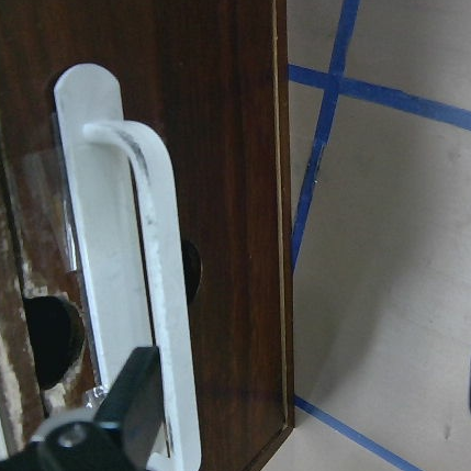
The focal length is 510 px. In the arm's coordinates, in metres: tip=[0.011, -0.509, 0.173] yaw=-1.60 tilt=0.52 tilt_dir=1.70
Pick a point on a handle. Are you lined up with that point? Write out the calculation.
Handle: at (101, 143)
Spot straight below the gripper: (444, 225)
Error right in the image ≈ -0.091 m
Error up in the image ≈ 0.060 m
Image right, in the arm's axes = (cos(yaw), sin(yaw)) = (cos(-1.60), sin(-1.60)) = (-0.029, -1.000)
Image up, in the arm's axes = (-sin(yaw), cos(yaw)) = (1.000, -0.029)
Move = error right × image right + error up × image up = -0.091 × (-0.029, -1.000) + 0.060 × (1.000, -0.029) = (0.063, 0.089) m
Goal = tip + move = (0.011, -0.509) + (0.063, 0.089) = (0.074, -0.420) m
Length of the move = √(0.063² + 0.089²) = 0.109 m
Lined up (within 0.02 m)? 0.109 ≥ 0.02, so no
